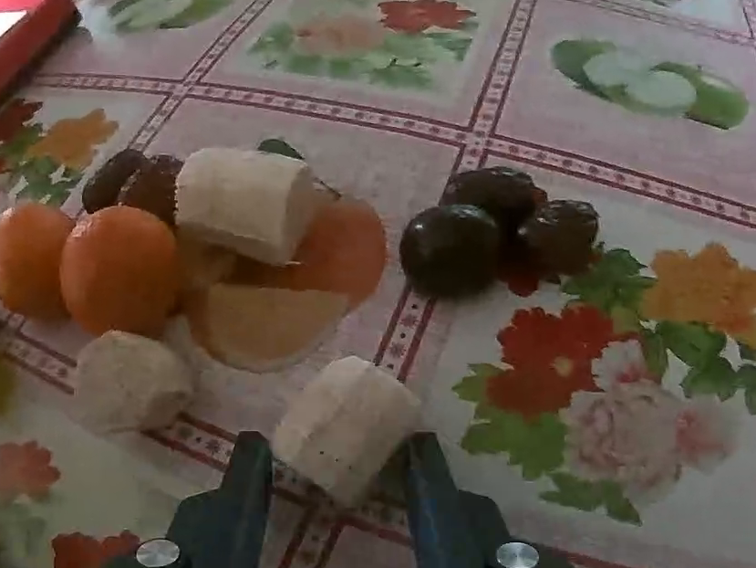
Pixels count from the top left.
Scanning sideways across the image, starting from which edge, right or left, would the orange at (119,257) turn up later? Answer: right
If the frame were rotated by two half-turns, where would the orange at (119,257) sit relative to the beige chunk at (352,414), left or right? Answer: left
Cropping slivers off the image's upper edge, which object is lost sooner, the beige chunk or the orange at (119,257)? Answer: the orange
